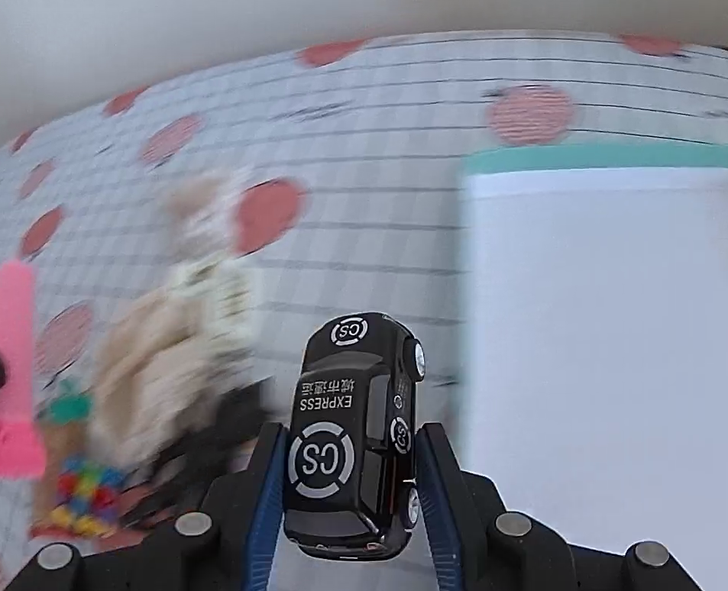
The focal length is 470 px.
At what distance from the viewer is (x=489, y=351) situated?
0.216 meters

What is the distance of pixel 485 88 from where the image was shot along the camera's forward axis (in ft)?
1.052

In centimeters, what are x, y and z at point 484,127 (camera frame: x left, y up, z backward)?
(-8.2, 11.4, -29.8)

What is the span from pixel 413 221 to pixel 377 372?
0.168 metres

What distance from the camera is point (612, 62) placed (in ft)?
0.993

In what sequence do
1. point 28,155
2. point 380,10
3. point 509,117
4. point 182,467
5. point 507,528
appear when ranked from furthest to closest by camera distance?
point 28,155 → point 380,10 → point 509,117 → point 182,467 → point 507,528

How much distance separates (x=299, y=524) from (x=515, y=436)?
120 millimetres

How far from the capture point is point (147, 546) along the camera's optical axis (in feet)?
0.222

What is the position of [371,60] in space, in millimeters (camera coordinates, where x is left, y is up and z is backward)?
(-8, 208, -380)

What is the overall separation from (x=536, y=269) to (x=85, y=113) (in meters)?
0.630

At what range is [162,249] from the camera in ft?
1.083

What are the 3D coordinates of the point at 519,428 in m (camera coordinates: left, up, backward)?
(-0.069, -0.058, -0.193)

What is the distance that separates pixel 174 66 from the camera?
545 mm

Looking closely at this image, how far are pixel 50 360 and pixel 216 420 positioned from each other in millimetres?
202

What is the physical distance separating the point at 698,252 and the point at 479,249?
0.410 ft

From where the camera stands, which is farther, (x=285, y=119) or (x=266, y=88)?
(x=266, y=88)

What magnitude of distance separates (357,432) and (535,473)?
112 millimetres

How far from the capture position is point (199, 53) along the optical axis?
519mm

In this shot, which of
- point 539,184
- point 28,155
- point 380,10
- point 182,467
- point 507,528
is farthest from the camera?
point 28,155

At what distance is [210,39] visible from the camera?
0.500m

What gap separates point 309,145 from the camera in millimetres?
340

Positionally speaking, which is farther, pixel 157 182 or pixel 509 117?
pixel 157 182

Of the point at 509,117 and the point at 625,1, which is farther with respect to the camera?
the point at 625,1
